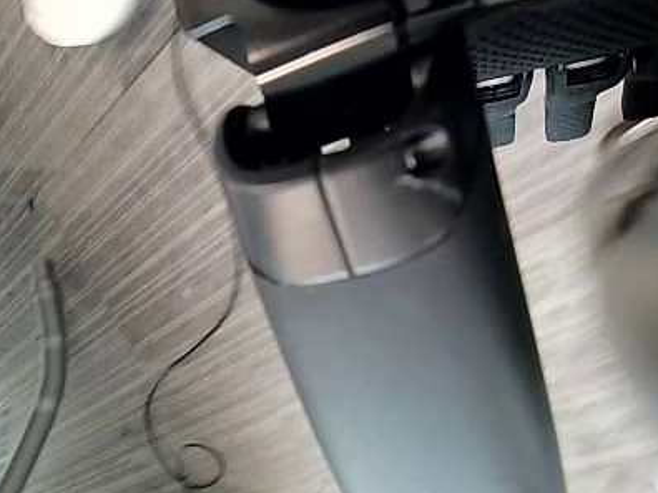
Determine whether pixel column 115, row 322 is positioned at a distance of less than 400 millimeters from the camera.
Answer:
no
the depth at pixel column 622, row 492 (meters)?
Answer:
0.623 meters from the camera.
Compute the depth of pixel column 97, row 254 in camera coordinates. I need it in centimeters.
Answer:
Looks like 84.0 centimeters.
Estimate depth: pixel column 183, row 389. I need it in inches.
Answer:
That's 32.3 inches.
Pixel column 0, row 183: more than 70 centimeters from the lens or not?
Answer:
yes
